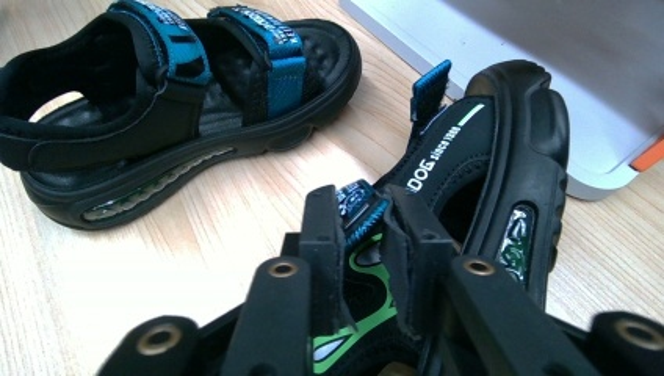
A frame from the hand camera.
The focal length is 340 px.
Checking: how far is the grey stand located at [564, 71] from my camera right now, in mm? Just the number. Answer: 222
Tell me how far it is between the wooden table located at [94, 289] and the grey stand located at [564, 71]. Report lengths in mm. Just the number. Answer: 304
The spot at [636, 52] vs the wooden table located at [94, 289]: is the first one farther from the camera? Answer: yes
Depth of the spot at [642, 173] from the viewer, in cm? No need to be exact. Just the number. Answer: 20
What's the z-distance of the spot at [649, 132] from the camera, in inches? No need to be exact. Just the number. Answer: 8
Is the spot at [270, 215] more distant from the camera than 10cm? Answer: yes
